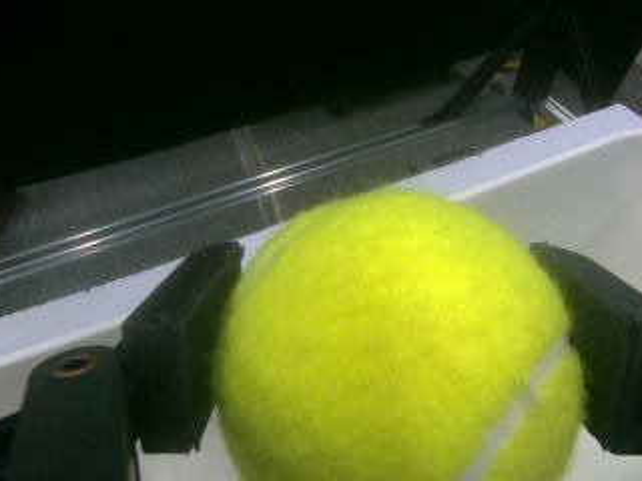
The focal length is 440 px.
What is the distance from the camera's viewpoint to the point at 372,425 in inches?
2.32

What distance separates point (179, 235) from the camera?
115.3 centimetres

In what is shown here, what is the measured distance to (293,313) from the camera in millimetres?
68

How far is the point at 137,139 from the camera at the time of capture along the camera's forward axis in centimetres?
105.8

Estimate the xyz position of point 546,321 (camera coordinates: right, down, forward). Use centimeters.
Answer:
(3.7, 1.3, 6.9)

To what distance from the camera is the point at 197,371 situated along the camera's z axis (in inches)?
2.85

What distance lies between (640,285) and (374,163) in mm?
1119

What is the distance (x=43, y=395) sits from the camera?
5.8 cm

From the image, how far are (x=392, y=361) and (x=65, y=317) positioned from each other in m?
0.218

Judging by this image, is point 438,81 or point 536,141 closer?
point 536,141

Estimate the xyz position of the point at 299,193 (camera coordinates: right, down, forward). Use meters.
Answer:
(-0.056, -0.130, 1.212)

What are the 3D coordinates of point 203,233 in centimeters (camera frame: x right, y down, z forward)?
(-30.3, -1.8, 115.2)

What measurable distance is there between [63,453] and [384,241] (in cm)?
4.9

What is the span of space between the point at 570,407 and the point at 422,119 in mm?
1401

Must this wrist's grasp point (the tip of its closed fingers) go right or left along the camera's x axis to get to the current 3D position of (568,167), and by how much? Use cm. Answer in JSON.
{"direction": "right", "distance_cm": 7.1}

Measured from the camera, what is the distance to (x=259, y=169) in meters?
1.281

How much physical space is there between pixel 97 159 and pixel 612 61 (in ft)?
4.275

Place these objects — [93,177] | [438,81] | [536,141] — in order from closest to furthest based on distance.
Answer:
[536,141], [93,177], [438,81]

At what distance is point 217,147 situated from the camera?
1.346 meters

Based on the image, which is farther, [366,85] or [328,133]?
[328,133]

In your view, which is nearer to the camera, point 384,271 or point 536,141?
point 384,271

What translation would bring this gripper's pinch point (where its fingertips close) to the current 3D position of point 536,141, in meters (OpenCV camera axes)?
(0.132, -0.074, 0.176)

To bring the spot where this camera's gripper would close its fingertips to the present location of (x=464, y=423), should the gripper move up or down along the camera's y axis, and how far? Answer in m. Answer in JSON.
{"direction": "down", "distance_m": 0.019}

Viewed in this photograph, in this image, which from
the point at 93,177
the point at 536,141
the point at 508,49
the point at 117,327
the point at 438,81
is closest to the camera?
the point at 117,327

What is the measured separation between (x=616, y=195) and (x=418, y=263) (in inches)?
5.61

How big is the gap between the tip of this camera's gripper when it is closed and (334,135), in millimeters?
1283

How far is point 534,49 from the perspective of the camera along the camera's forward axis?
1.180 m
